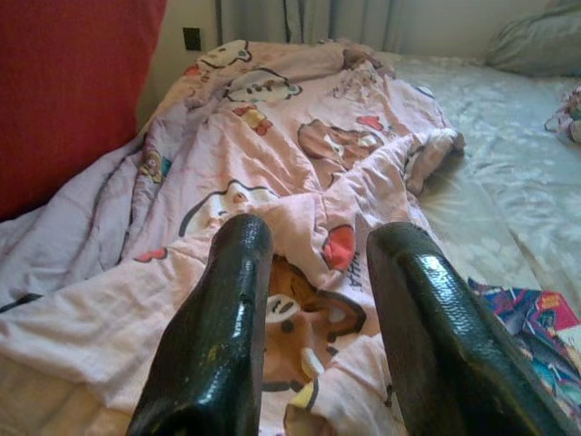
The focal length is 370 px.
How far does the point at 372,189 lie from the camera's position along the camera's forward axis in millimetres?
549

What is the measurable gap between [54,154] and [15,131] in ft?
0.27

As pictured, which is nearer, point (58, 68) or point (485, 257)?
point (58, 68)

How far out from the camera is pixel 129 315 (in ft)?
1.19

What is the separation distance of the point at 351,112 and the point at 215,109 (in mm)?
326

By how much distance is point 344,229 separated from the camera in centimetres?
45.8

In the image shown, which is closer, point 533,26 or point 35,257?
point 35,257

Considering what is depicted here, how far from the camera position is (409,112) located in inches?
35.84

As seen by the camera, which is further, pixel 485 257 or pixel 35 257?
pixel 485 257

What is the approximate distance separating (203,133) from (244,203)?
23.7 centimetres

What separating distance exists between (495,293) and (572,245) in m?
0.22

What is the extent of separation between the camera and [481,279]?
0.51 meters

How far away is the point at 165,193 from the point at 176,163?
0.299 ft

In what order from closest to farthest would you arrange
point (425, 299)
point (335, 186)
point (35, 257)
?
point (425, 299) → point (35, 257) → point (335, 186)

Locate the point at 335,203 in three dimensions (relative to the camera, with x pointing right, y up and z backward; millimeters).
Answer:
(57, 17, -484)

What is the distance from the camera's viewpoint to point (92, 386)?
30.8cm

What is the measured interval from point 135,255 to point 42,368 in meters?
0.17

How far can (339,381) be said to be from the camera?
28.7cm

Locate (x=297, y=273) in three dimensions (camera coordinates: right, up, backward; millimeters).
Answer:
(6, -69, -441)

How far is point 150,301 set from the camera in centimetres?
38.3

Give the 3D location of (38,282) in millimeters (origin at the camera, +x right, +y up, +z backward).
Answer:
(-266, -69, -379)

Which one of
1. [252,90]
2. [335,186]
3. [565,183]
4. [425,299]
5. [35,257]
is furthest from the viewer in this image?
[252,90]

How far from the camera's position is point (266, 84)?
0.98 meters
